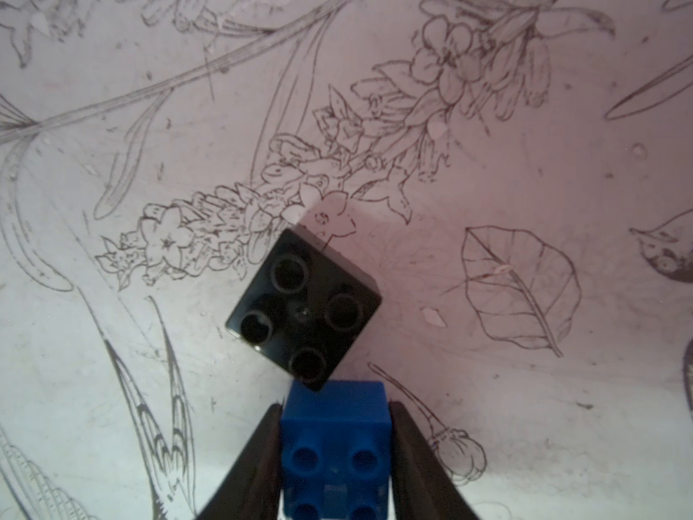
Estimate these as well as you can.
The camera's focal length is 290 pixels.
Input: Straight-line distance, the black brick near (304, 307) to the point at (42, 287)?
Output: Just about 9.8 cm.
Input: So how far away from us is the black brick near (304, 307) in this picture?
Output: Roughly 7.7 cm.
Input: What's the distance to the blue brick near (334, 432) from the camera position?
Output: It's 8.3 cm away.
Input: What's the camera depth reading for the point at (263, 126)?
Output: It's 9.0 cm away.
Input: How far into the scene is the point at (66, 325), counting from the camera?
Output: Looks like 10.0 cm.
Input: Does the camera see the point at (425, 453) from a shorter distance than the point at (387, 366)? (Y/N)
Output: Y
